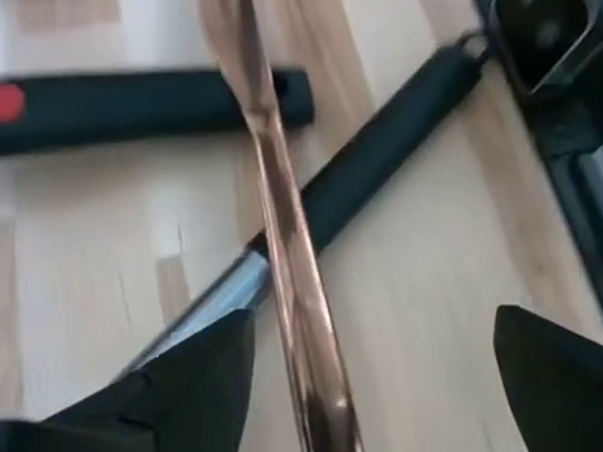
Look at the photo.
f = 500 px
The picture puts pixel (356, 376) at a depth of 15.8 cm.
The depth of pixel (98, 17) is 20.5 cm.
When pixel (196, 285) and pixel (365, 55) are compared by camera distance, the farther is pixel (365, 55).
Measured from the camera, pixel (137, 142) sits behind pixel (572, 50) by 3.0 cm.
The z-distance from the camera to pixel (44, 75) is 16.6 cm.
